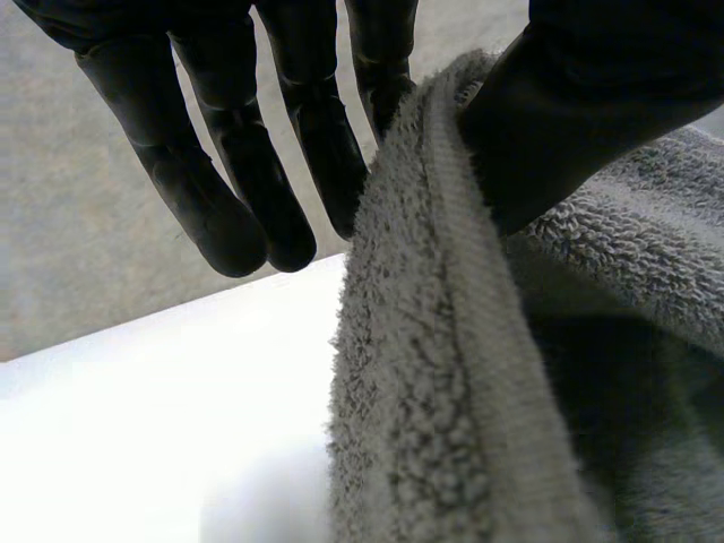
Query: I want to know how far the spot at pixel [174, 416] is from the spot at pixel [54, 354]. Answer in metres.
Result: 0.269 metres.
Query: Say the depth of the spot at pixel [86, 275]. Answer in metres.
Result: 0.602 metres.
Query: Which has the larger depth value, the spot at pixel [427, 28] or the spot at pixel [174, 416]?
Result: The spot at pixel [427, 28].
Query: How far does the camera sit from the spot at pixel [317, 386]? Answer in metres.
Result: 0.434 metres.
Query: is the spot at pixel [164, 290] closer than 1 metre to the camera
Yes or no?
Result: Yes.
